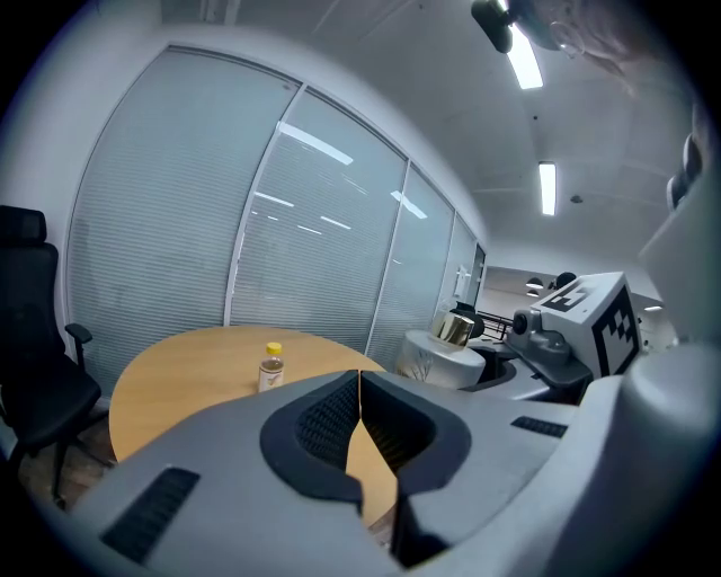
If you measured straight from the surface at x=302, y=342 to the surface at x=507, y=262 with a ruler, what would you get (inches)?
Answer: 163.8
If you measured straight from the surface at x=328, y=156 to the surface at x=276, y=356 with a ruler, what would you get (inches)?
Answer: 47.3
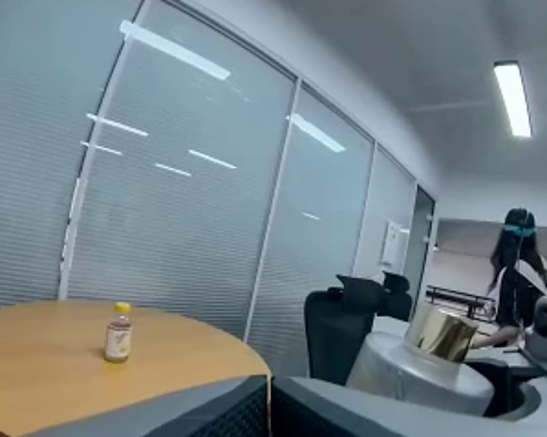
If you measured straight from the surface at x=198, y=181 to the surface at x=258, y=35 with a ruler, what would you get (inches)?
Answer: 42.3
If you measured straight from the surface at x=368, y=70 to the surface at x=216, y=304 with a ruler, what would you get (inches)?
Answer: 97.7
